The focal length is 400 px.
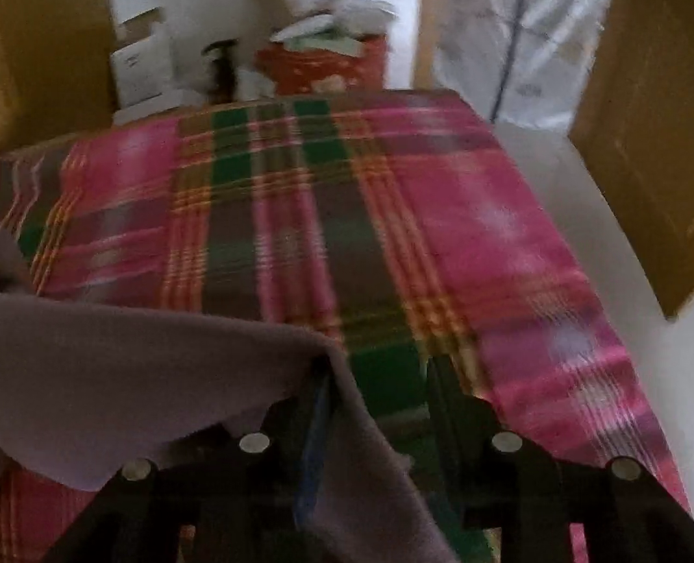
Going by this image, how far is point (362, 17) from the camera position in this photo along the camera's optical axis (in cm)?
82.9

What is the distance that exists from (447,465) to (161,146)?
1.163 feet

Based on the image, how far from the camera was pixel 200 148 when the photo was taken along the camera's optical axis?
0.32 m

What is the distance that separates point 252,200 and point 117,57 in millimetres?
1059

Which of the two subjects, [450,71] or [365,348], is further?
[450,71]

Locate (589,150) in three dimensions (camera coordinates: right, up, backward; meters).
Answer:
(1.029, 0.557, -1.408)

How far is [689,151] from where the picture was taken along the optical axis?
81.5 cm

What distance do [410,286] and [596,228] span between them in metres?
1.33

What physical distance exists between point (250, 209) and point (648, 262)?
1364 millimetres

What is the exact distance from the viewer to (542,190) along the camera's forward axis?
1.36 meters

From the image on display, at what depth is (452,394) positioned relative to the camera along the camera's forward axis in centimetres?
9.6

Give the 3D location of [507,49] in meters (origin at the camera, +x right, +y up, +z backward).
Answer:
(0.633, 0.939, -1.321)

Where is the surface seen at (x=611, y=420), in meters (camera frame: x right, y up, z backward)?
(0.139, -0.077, -0.170)

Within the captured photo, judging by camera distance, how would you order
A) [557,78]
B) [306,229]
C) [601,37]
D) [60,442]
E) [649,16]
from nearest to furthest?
[60,442], [306,229], [649,16], [601,37], [557,78]

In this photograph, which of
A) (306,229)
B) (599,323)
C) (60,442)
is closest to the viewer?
(60,442)

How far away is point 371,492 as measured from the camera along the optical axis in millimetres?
114

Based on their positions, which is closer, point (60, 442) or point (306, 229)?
point (60, 442)

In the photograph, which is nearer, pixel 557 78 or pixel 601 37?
pixel 601 37

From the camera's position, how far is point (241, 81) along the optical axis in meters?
1.05

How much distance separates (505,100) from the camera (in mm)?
1517

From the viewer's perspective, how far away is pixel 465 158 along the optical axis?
1.020ft

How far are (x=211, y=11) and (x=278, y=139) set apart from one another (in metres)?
0.98

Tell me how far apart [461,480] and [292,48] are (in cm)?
99.9
